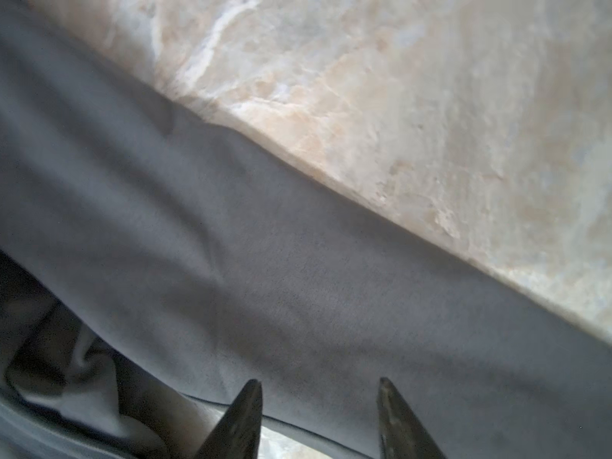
(1) How much distance separates the camera from the surface at (89, 116)?
Options: 0.289m | 0.155m | 0.083m | 0.539m
Solution: 0.155m
(2) How much distance separates the camera from the surface at (433, 50)?
Options: 0.586m | 0.122m | 0.056m | 0.268m
Solution: 0.122m
(3) How much distance separates the camera from the surface at (363, 58)?
Options: 0.045m | 0.077m | 0.131m
Solution: 0.131m
(4) How much distance separates the camera from the surface at (514, 34)?
Options: 0.039m | 0.113m | 0.066m
Solution: 0.113m
(5) How much distance separates the camera from the surface at (513, 352)?
Options: 0.186m | 0.127m | 0.060m | 0.087m
Solution: 0.127m
